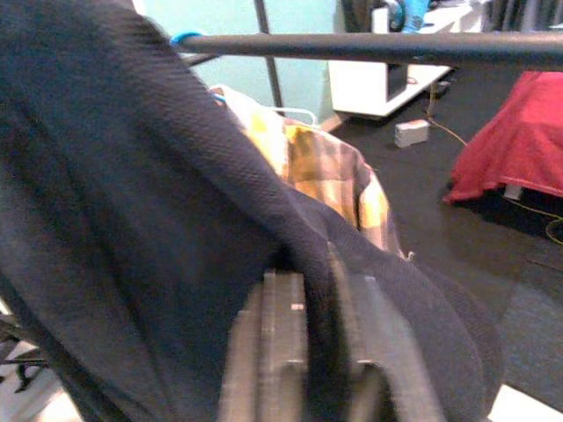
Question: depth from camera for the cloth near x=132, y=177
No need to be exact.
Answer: Approx. 9 cm.

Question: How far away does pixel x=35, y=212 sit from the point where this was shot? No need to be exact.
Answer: Approx. 11 cm.

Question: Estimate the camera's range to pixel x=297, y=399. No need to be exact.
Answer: Approx. 6 cm.

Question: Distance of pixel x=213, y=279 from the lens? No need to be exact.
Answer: Approx. 10 cm.

